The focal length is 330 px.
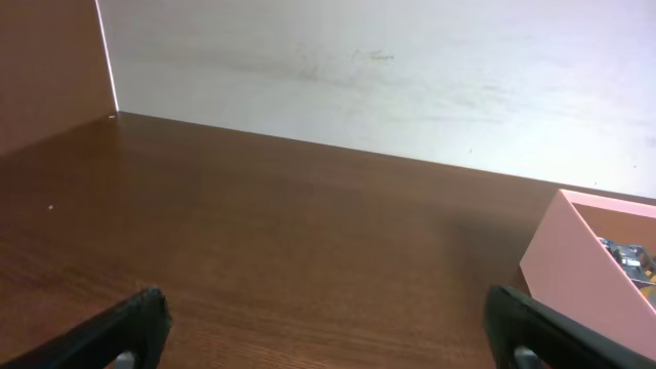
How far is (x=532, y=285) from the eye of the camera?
346 mm

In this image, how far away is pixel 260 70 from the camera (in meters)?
0.602

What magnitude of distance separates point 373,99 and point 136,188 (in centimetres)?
39.7

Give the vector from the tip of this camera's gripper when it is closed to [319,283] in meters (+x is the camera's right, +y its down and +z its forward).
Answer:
(-0.009, 0.064, 0.234)

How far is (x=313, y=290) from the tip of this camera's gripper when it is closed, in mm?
236

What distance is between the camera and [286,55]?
0.580m

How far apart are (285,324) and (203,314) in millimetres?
71

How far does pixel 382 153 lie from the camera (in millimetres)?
629

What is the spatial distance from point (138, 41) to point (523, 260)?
72.3 centimetres

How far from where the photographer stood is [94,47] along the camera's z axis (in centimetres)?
61.8

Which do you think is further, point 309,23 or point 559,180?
point 559,180

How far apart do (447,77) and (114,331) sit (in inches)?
22.50

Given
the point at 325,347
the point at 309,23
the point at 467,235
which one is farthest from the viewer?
the point at 309,23

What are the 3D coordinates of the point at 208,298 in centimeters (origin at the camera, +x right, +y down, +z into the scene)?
(-10.9, 10.3, 29.9)

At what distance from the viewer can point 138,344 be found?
0.082 metres

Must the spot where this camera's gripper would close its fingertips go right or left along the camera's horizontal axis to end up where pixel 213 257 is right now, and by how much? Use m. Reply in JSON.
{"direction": "left", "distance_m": 0.119}

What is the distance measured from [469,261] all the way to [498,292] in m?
0.320

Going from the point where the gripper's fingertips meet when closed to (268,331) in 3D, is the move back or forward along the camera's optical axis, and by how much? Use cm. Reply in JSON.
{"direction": "forward", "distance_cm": 18.1}

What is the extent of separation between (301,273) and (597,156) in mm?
546

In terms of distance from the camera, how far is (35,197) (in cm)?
40.7

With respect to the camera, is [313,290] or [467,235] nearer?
[313,290]

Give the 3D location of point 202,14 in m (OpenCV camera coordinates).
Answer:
(-0.221, -0.297, 0.576)

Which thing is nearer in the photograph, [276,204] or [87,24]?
[276,204]

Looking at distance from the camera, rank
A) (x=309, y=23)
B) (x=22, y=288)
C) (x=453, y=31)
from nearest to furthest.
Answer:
(x=22, y=288) < (x=453, y=31) < (x=309, y=23)

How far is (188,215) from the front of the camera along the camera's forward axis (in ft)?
1.332

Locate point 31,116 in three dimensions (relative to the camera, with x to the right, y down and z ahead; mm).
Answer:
(-481, -111, 532)

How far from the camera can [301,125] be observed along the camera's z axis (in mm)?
635
